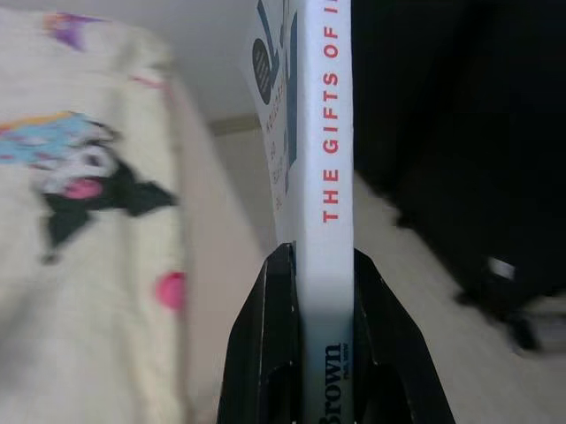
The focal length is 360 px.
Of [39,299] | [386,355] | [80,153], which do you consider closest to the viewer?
[386,355]

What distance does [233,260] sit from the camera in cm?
44.8

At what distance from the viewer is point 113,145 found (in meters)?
0.510

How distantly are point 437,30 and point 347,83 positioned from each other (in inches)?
35.28

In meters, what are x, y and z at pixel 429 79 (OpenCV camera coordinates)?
(0.353, -0.316, 0.858)

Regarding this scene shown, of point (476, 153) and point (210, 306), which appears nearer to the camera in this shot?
point (210, 306)

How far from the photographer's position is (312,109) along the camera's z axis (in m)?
0.080

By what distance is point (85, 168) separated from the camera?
0.462 meters

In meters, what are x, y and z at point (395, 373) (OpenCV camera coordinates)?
(0.019, 0.027, 0.060)

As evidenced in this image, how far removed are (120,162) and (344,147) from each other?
0.476 m

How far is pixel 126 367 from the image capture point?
31.9cm

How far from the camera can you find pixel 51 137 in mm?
493

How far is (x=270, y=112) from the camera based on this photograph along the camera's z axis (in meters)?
0.157

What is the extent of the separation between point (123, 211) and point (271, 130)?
13.23 inches

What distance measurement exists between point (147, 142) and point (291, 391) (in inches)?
20.42

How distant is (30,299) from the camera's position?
0.333 metres

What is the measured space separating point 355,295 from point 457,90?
89.0cm

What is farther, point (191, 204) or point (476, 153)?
point (476, 153)

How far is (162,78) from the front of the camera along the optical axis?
65.6 centimetres

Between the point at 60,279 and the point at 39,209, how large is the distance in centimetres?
10.6

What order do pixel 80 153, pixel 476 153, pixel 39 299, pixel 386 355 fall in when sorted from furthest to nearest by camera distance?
pixel 476 153, pixel 80 153, pixel 39 299, pixel 386 355

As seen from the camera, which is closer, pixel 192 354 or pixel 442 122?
pixel 192 354

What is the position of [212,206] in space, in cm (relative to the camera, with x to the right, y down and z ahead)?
(-9.4, -0.8, 49.7)
